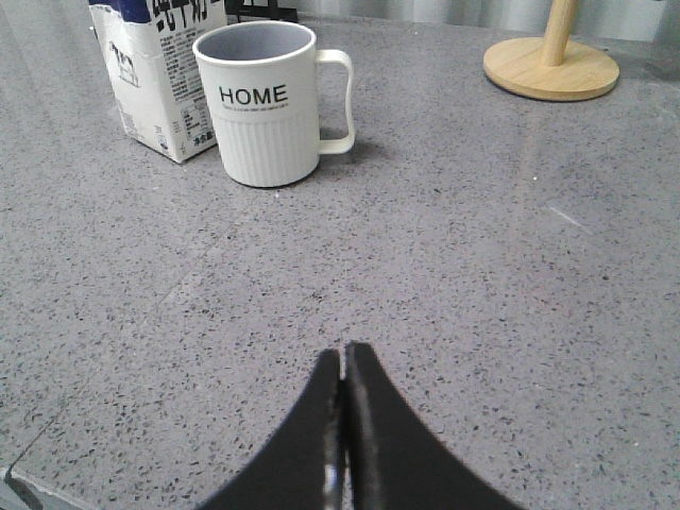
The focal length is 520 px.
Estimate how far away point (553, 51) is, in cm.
49.5
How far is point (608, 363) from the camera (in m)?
0.252
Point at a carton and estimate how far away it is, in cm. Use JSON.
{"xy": [147, 36], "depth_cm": 35.0}
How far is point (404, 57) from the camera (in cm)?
57.4
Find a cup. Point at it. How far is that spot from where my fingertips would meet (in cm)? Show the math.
Where the fingertips would meet: pixel (347, 385), depth ~ 11.7 cm
Cup: pixel (256, 64), depth ~ 31.5 cm
Ahead = object depth - fingertip depth = 31.5 - 11.7 = 19.8 cm
Right of the fingertips ~ -5.4 cm
Down from the fingertips ~ -14.0 cm
Distance = sqrt(ahead**2 + right**2 + down**2) = sqrt(19.8**2 + (-5.4)**2 + (-14.0)**2) = 24.8 cm
